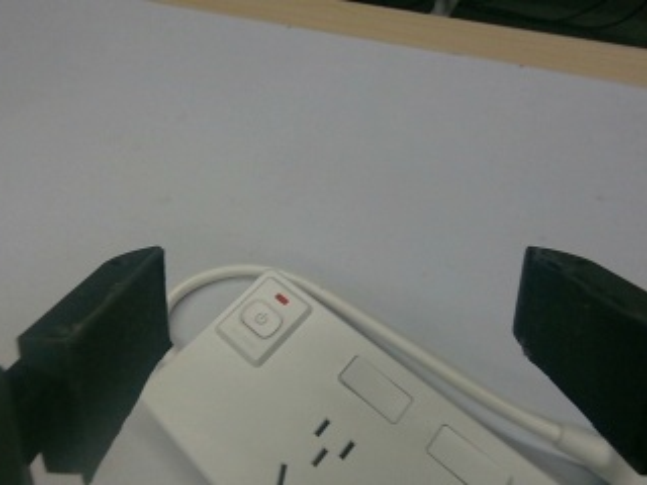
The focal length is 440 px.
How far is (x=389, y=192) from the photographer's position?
28.2 centimetres

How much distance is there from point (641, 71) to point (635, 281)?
232mm

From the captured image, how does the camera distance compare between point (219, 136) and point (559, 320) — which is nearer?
point (559, 320)

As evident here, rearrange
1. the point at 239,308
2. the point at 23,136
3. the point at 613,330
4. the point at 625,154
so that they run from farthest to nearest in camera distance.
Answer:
1. the point at 23,136
2. the point at 625,154
3. the point at 239,308
4. the point at 613,330

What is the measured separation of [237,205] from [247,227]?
0.02 metres

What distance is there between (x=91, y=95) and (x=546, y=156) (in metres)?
0.35

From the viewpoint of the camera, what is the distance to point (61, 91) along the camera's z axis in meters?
0.35

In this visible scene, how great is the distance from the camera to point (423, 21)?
0.43m

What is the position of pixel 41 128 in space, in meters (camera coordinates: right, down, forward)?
(-0.218, -0.088, 0.326)

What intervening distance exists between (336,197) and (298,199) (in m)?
0.02

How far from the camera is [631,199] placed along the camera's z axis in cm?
27.7

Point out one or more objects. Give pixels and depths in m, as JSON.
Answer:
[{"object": "strip", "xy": [348, 403], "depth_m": 0.182}, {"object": "power button", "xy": [263, 320], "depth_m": 0.202}]

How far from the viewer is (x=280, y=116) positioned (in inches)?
12.89

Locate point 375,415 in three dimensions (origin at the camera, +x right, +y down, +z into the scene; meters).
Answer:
(0.021, 0.070, 0.179)

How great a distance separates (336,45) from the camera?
382 mm

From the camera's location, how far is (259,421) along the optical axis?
178 mm

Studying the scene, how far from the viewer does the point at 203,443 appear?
17.4cm

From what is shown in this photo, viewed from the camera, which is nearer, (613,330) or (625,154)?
(613,330)
